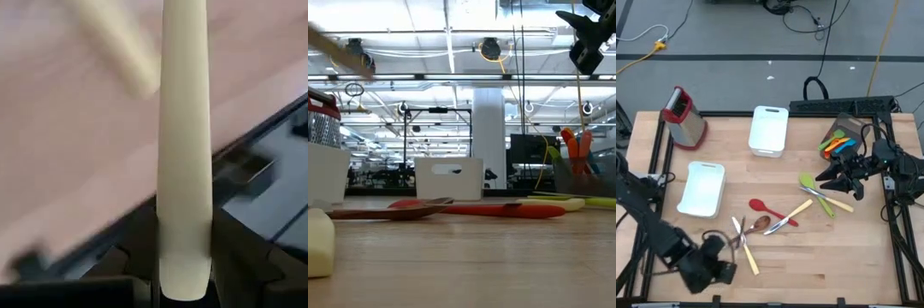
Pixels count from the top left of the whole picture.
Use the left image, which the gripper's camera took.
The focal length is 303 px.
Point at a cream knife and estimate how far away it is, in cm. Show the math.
Pixel: (184, 135)
Opposite edges: (159, 148), (211, 148)
Span in the image = 211 - 159 = 52 px
Actual span: about 1.6 cm
Distance from the camera = focal length * actual span / span in the image = 303 * 1.6 / 52 = 9.3 cm
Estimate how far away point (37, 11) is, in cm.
16.7
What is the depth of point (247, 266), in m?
0.07
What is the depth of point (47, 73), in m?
0.18
